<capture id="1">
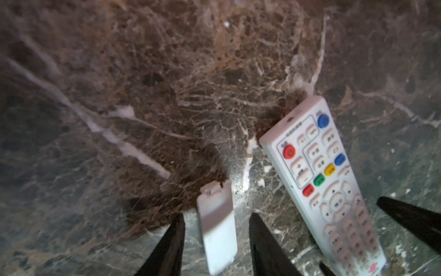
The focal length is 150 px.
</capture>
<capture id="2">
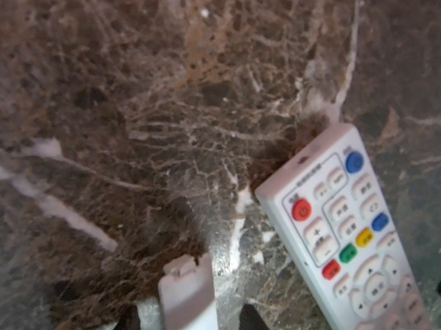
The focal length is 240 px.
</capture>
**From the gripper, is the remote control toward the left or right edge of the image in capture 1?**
right

